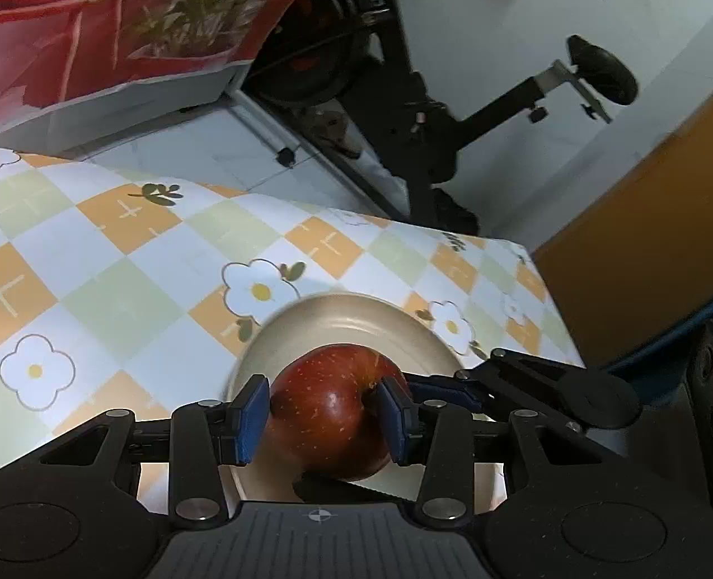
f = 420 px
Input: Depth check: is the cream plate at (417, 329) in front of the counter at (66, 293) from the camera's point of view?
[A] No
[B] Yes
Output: A
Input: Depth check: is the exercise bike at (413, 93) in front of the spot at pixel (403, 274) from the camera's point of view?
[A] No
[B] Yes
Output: A
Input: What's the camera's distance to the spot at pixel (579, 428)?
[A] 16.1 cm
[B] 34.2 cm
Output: A
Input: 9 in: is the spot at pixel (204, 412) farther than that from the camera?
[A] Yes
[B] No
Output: B
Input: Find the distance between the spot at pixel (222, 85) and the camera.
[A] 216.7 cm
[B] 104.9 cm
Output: B
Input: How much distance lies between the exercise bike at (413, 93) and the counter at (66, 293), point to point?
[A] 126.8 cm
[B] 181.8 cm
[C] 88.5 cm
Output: C
